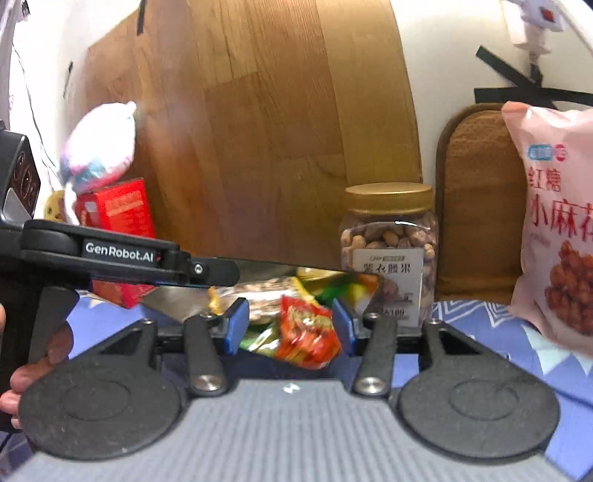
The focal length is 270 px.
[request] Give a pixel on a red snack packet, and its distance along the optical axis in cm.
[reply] (307, 333), 16 cm
